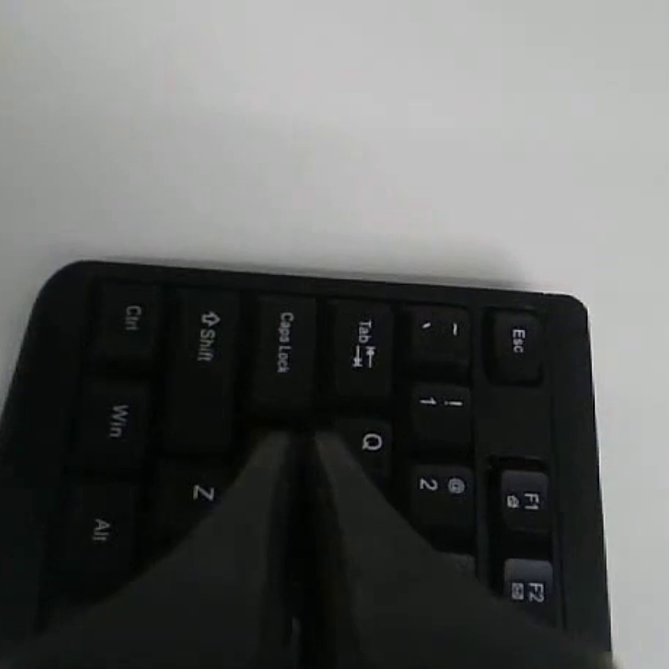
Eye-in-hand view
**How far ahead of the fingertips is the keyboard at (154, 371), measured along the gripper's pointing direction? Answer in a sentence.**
In the gripper's forward direction, the gap from the tips to the keyboard at (154, 371) measures 5.7 cm.

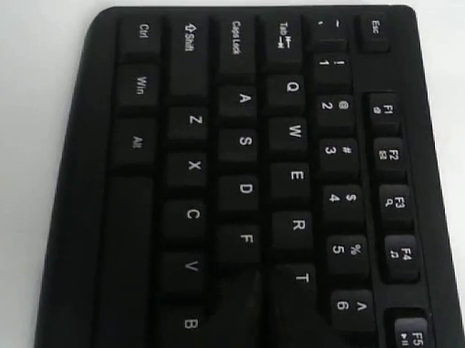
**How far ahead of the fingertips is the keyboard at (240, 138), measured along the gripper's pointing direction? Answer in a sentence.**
In the gripper's forward direction, the gap from the tips to the keyboard at (240, 138) measures 6.7 cm.

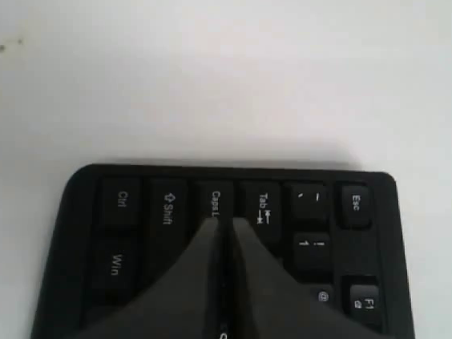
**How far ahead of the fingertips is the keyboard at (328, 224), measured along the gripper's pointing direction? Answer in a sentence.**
In the gripper's forward direction, the gap from the tips to the keyboard at (328, 224) measures 4.0 cm.

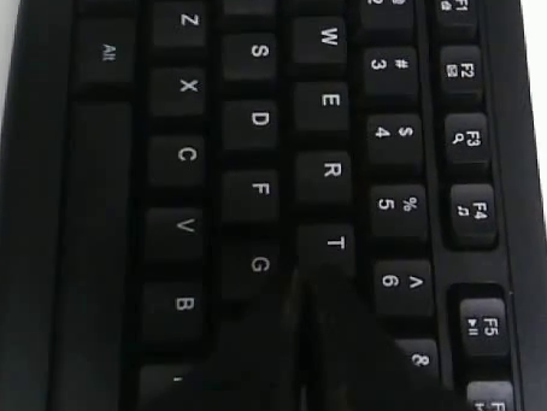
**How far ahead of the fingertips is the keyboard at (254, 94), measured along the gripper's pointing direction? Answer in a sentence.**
In the gripper's forward direction, the gap from the tips to the keyboard at (254, 94) measures 5.7 cm.

